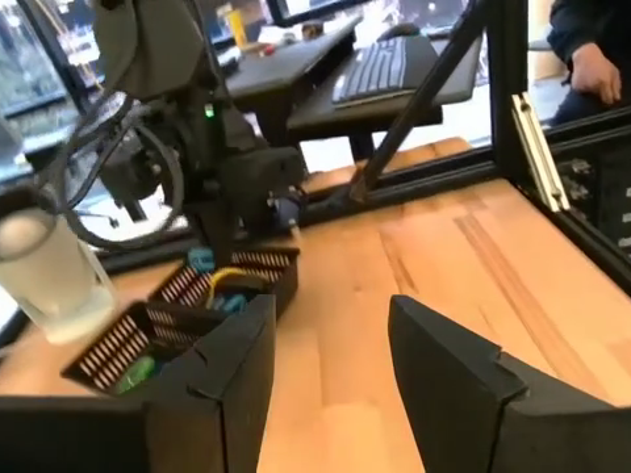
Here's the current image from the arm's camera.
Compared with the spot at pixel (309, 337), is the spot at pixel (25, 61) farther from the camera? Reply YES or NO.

YES

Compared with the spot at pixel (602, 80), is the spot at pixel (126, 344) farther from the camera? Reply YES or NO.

NO

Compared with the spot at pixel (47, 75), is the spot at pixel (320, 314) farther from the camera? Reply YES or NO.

NO

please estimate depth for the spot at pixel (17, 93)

Roughly 2.933 meters from the viewpoint.

